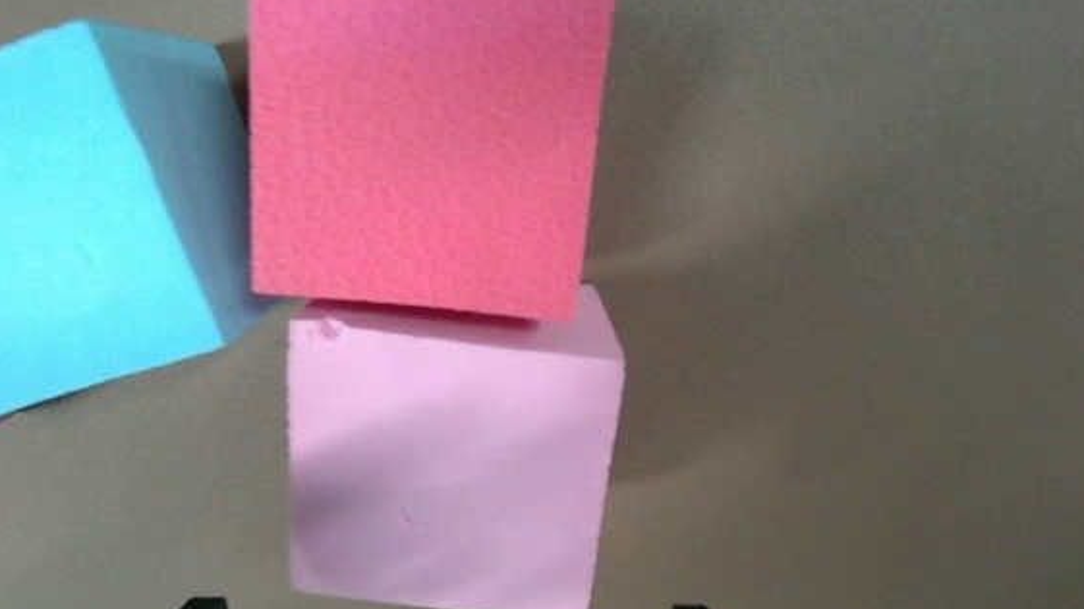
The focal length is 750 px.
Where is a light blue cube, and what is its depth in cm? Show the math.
Location: (62, 231)
Endpoints: (11, 42), (113, 377)
Size in the image = √((113 - 11)² + (377 - 42)²) = 350 px
Actual size ≈ 6.0 cm
Distance = focal length × actual size / size in the image = 750 × 6.0 / 350 = 12.9 cm
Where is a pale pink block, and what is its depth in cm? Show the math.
Location: (449, 439)
Endpoints: (290, 455), (609, 455)
Size in the image = 609 - 290 = 319 px
Actual size ≈ 6.3 cm
Distance = focal length × actual size / size in the image = 750 × 6.3 / 319 = 14.8 cm
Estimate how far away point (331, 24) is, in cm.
12.3
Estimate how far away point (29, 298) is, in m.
0.14
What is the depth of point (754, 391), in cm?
20.5
